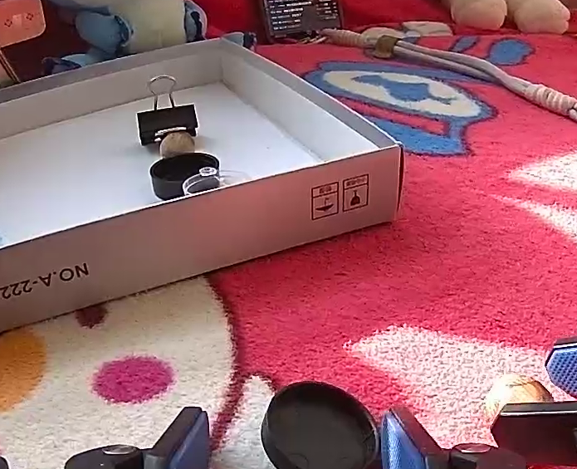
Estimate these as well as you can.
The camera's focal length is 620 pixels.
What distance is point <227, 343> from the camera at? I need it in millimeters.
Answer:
~205 mm.
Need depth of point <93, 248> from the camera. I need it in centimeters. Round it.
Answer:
~21 cm.
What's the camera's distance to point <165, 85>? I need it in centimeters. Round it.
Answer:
~41 cm.
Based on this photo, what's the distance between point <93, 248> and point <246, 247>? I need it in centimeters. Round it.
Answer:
~6 cm.
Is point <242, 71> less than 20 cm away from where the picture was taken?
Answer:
No.
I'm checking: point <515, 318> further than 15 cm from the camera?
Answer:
Yes.
